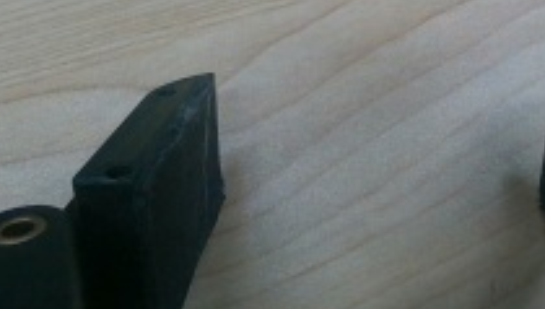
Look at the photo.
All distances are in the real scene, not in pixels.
> How much distance lies between point (250, 16) and point (432, 263), point to point? Round it.
6 centimetres
> How far from the camera would you say point (421, 250) is? Round it.
10 centimetres
> Nearer to camera: point (450, 297), or point (408, 19)?
point (450, 297)
> closest to cam between point (432, 263) and point (250, 16)?
point (432, 263)
> Point (450, 297) from point (421, 250), distance? Round it.
1 centimetre
